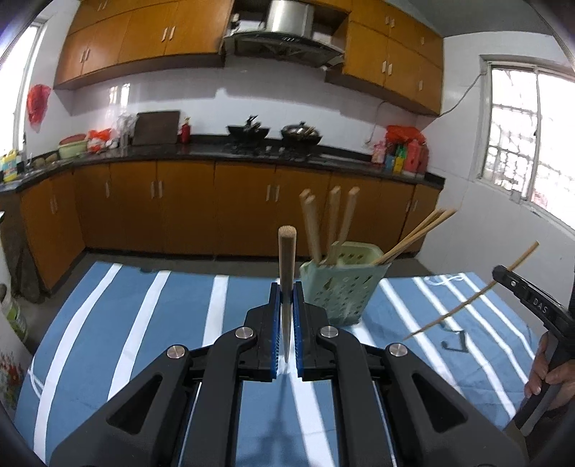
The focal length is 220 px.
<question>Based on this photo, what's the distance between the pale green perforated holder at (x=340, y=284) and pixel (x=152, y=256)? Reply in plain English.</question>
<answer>The Euclidean distance from the pale green perforated holder at (x=340, y=284) to pixel (x=152, y=256) measures 1.57 m.</answer>
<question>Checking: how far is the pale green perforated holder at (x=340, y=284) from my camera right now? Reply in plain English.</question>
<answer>The pale green perforated holder at (x=340, y=284) appears at a camera distance of 0.32 m.</answer>
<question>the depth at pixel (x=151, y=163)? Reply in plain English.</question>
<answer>Looking through the camera, pixel (x=151, y=163) is about 1.14 m away.</answer>
